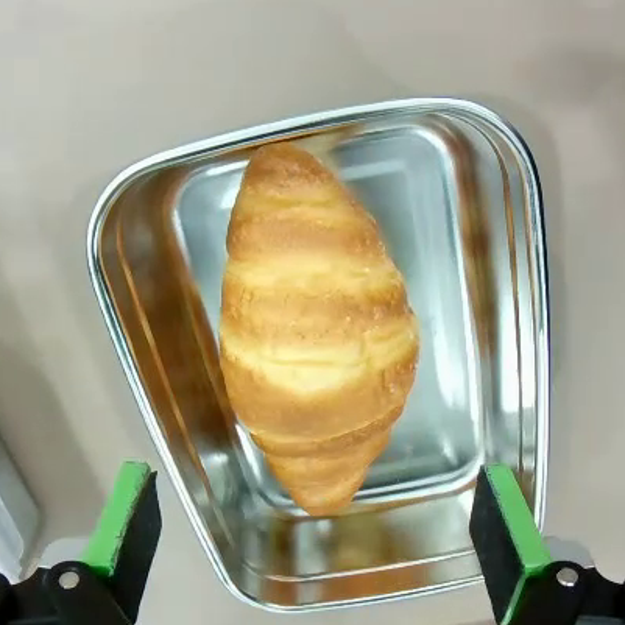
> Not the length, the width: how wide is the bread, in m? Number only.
0.066
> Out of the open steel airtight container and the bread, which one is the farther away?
open steel airtight container
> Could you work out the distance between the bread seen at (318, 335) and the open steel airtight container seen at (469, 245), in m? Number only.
0.069
